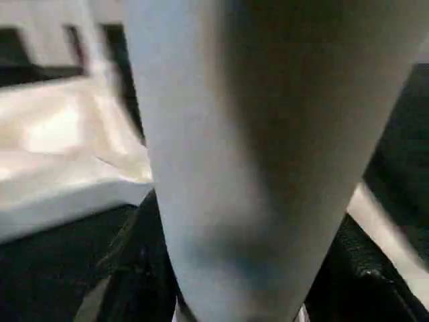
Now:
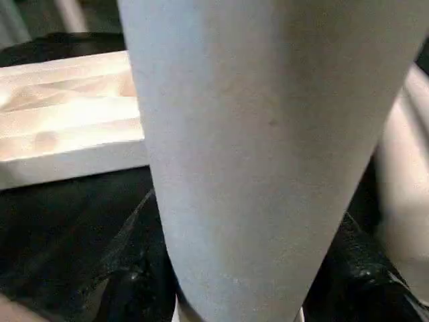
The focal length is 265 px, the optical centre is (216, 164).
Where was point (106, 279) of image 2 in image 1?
on the gripper
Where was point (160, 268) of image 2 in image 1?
on the gripper
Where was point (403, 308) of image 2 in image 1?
on the gripper
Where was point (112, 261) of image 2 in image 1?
on the gripper
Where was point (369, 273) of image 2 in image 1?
on the gripper
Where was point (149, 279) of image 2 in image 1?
on the gripper
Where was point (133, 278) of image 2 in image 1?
on the gripper
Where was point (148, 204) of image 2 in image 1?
on the gripper
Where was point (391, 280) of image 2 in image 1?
on the gripper
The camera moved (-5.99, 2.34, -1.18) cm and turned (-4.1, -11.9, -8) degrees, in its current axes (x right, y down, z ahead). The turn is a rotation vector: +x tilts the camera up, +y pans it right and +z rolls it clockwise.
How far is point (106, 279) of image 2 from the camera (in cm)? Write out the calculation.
Same point in image 1: it moves with the camera, so can't triangulate
Estimated depth ≈ 6.0 cm
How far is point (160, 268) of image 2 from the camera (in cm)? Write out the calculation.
Same point in image 1: it moves with the camera, so can't triangulate
Estimated depth ≈ 7.2 cm
